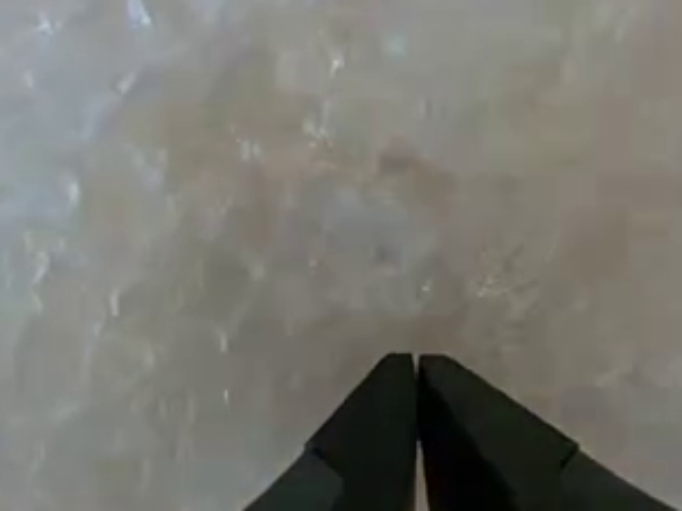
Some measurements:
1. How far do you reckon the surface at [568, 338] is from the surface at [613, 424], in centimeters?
1.8 centimeters
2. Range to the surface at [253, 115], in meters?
0.107 meters
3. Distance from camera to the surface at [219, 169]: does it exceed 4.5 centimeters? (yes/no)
yes
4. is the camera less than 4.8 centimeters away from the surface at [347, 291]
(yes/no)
no
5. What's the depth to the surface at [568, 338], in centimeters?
12.0 centimeters
